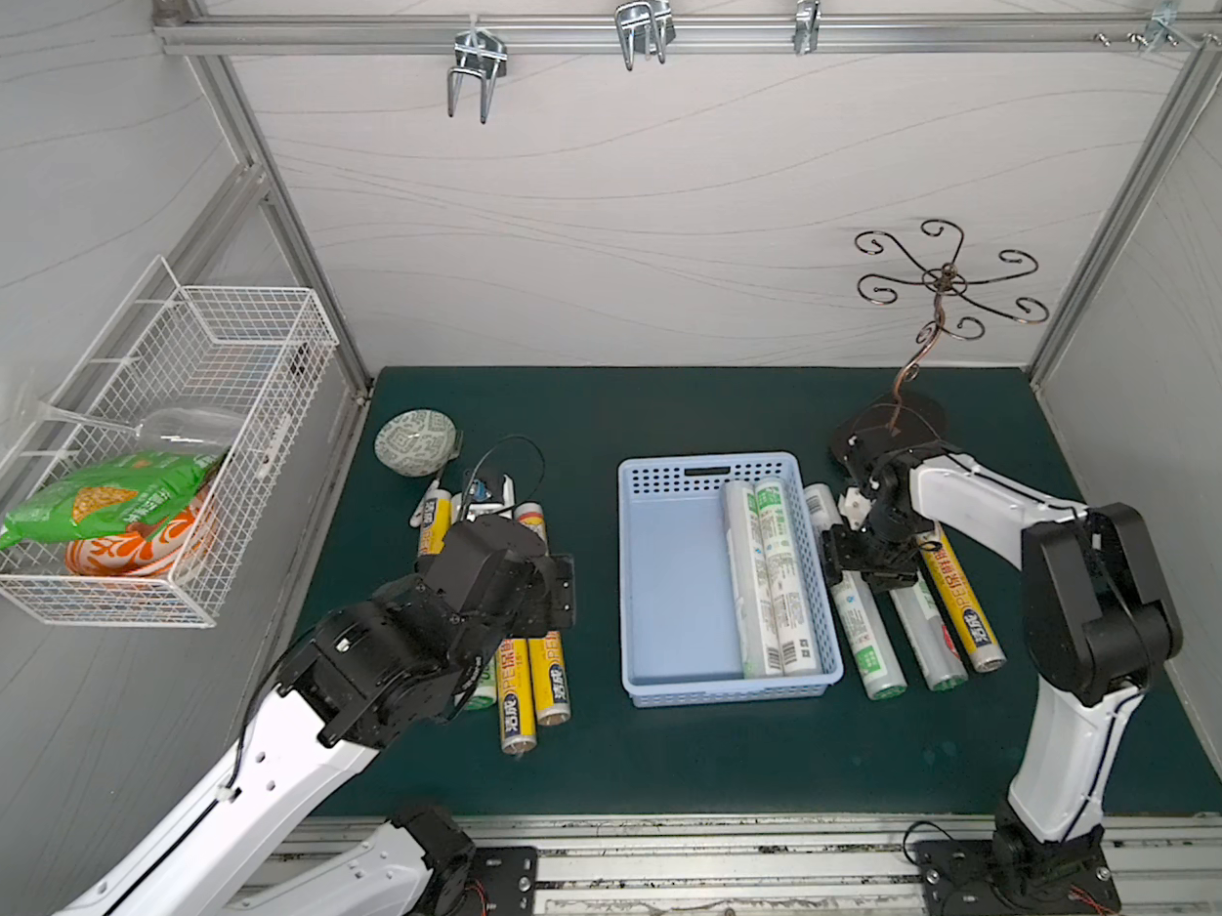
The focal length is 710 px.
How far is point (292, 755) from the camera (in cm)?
41.8
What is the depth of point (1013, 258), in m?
0.93
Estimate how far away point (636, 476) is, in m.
1.02
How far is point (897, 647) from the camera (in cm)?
89.3
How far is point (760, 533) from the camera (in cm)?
99.7
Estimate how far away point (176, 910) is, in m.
0.39
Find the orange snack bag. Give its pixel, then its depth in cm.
(146, 550), 63.4 cm
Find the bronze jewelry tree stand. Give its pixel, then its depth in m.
(894, 428), 1.129 m
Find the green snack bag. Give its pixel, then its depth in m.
(129, 492), 0.555 m
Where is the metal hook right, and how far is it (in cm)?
(1163, 22), 78.2 cm
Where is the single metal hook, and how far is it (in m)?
(805, 34), 0.795 m
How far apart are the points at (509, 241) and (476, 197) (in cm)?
8.1
